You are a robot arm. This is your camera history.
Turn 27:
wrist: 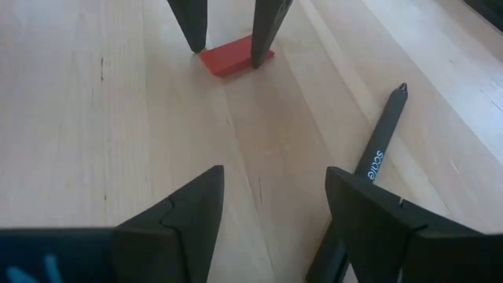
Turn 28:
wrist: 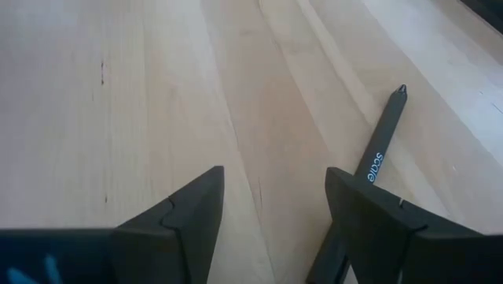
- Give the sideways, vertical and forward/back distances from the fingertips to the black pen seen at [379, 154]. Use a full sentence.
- Measured from the fingertips in the gripper frame, the black pen seen at [379, 154] lies 0.06 metres to the right, 0.00 metres up and 0.03 metres forward.
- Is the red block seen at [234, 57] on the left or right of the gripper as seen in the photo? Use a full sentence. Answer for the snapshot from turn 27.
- Relative to my fingers, the red block seen at [234, 57] is on my left.
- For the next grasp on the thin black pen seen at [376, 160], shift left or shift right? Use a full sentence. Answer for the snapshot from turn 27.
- For alignment with the thin black pen seen at [376, 160], the direction of travel is right.
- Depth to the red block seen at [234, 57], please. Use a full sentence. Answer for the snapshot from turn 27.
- Measured from the camera, the red block seen at [234, 57] is 0.17 metres away.
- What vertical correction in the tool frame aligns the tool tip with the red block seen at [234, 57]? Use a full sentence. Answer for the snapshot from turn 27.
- In the gripper's frame, the red block seen at [234, 57] sits relative to its pointing line, up or down, at 0.05 metres up.
